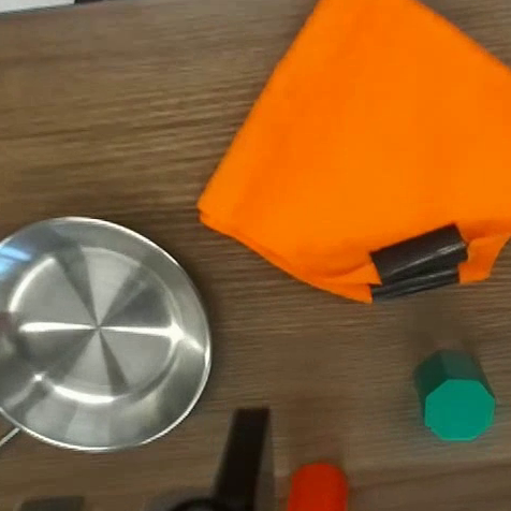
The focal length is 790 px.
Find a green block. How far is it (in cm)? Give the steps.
Position in the image: (450, 384)
Edge pixels: (444, 350), (467, 441)
Size in the image = sqrt((467 - 444)**2 + (441 - 350)**2) = 94 px
Actual size ~ 5.4 cm
Distance = focal length * actual size / size in the image = 790 * 5.4 / 94 = 45.4 cm
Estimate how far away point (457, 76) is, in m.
0.397
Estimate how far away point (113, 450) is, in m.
0.454
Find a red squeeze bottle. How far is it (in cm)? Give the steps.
Position in the image: (317, 508)
Edge pixels: (287, 507), (345, 509)
Size in the image = sqrt((345 - 287)**2 + (509 - 507)**2) = 58 px
Actual size ~ 3.3 cm
Distance = focal length * actual size / size in the image = 790 * 3.3 / 58 = 44.9 cm
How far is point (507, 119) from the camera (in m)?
0.405
